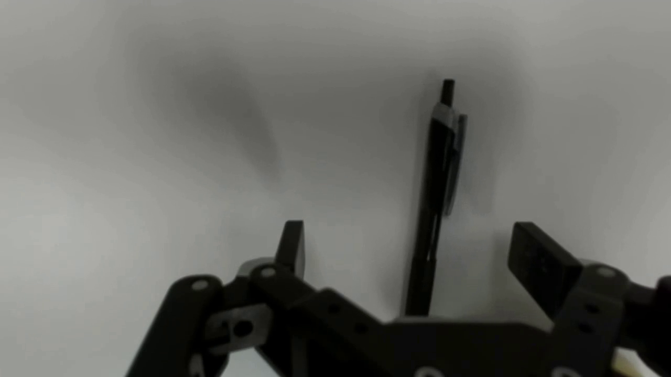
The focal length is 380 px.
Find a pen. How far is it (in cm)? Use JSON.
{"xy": [441, 160], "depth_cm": 16.8}
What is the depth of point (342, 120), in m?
0.174
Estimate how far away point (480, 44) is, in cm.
15.9
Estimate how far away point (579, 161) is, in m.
0.170
